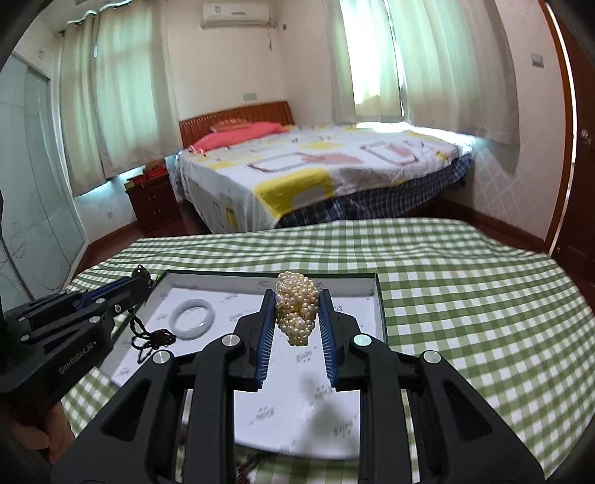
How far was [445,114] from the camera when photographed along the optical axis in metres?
1.076

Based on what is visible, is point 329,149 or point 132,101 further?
point 132,101

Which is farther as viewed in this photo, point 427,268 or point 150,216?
point 150,216

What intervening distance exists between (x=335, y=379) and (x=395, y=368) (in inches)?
0.81

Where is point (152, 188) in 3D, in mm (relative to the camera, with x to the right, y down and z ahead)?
(-1338, -474, 1777)

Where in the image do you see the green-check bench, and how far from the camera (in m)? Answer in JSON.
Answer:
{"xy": [464, 298], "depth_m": 0.244}

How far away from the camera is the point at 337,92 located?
1767mm

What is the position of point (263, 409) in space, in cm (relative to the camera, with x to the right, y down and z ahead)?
(-3.2, 16.0, 17.3)

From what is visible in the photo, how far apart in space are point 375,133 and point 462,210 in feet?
2.762

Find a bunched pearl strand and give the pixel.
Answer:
(297,312)

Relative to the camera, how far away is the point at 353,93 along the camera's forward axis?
163.1 centimetres

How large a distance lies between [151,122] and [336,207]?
224.3 cm

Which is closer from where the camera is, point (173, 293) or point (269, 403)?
point (269, 403)

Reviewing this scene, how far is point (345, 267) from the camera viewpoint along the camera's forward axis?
0.331 metres

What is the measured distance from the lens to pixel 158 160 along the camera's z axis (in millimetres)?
1806

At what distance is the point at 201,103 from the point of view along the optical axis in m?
2.046

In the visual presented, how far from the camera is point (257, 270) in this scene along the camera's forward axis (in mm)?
356

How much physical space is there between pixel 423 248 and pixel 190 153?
212.0 cm

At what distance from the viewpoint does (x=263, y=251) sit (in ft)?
1.419
